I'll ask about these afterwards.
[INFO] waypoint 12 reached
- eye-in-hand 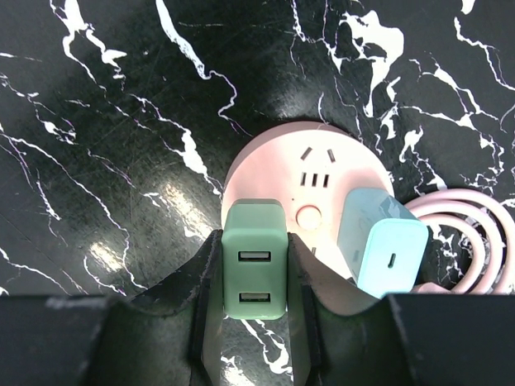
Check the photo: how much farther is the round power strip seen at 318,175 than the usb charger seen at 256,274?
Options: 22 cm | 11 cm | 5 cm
5 cm
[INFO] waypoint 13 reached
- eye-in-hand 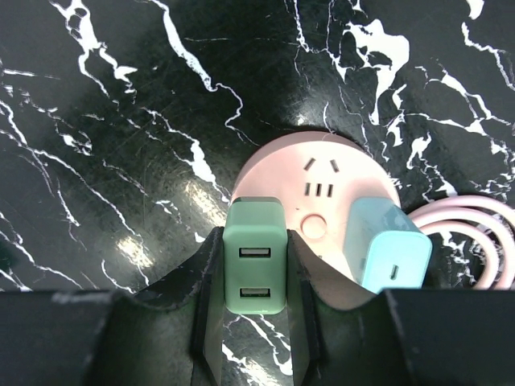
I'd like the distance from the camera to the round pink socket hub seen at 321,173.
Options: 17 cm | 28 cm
17 cm
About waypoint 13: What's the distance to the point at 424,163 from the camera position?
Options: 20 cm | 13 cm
20 cm
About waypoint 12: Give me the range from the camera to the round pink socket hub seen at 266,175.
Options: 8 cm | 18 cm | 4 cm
18 cm
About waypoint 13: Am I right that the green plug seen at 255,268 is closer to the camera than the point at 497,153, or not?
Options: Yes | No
Yes
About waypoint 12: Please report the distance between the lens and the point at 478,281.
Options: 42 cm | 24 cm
24 cm
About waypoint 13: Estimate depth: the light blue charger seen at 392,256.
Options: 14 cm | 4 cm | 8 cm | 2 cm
14 cm
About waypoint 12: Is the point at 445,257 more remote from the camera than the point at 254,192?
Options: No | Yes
Yes
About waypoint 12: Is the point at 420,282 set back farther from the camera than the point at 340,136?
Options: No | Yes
Yes
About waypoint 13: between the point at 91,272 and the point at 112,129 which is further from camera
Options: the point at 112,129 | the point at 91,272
the point at 91,272
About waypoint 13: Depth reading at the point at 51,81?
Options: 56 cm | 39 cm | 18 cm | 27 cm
18 cm
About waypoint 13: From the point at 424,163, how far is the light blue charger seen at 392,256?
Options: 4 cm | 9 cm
9 cm
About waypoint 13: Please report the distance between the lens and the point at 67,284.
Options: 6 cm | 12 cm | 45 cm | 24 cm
24 cm
